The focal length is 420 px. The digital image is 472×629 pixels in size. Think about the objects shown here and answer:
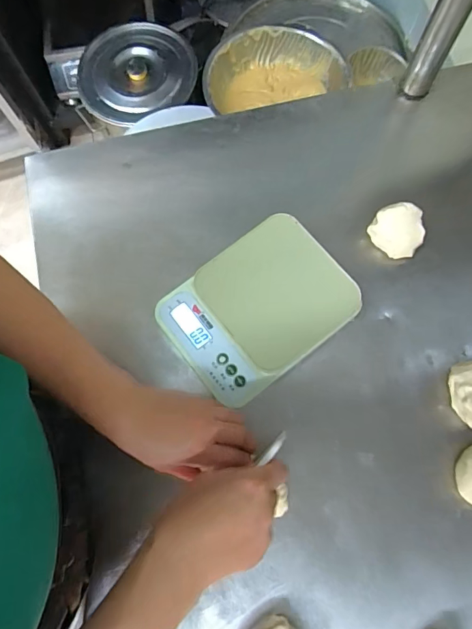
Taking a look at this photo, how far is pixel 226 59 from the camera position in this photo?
970 millimetres

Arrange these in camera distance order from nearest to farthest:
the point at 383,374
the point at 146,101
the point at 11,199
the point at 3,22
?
the point at 383,374
the point at 146,101
the point at 3,22
the point at 11,199

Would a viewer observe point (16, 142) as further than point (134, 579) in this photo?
Yes

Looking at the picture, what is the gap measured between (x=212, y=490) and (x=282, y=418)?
0.16 m

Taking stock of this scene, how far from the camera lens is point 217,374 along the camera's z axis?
44.3cm

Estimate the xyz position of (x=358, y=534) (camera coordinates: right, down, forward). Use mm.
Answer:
(123, 220, 418)

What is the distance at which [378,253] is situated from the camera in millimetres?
512

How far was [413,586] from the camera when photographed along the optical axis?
15.85 inches

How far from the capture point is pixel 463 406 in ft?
1.42

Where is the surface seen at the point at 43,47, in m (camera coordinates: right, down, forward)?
(-0.601, -0.833, 1.303)

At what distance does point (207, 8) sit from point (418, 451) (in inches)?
53.45

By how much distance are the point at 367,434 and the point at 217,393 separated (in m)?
0.17

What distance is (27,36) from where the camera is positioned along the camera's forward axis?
128.1 centimetres

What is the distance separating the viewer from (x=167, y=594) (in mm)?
282

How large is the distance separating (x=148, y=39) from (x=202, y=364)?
3.580 feet

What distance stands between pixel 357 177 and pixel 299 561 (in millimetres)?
522

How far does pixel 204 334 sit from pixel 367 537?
0.26m

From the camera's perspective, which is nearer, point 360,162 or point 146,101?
point 360,162

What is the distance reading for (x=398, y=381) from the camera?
0.47 meters

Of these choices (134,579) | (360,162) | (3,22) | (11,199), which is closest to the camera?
(134,579)

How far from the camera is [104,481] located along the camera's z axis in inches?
16.58

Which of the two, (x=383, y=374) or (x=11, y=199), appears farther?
(x=11, y=199)

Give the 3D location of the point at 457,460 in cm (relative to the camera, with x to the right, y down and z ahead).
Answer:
(23.2, 15.3, 43.7)
